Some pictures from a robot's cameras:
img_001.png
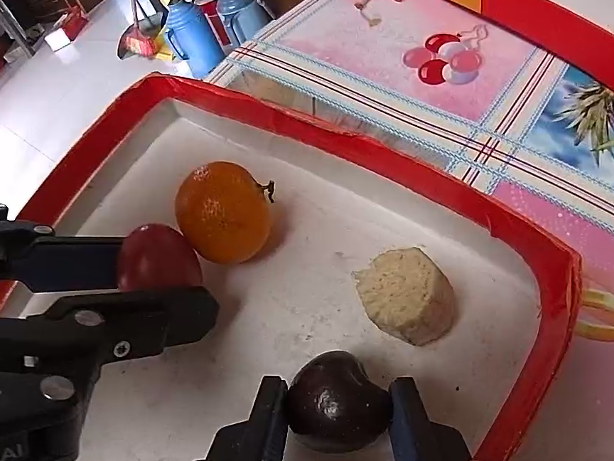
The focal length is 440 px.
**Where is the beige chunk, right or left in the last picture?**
right

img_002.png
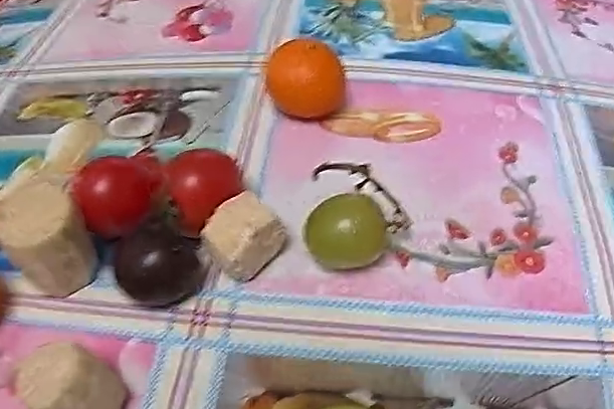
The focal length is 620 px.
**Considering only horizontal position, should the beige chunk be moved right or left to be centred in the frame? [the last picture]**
right

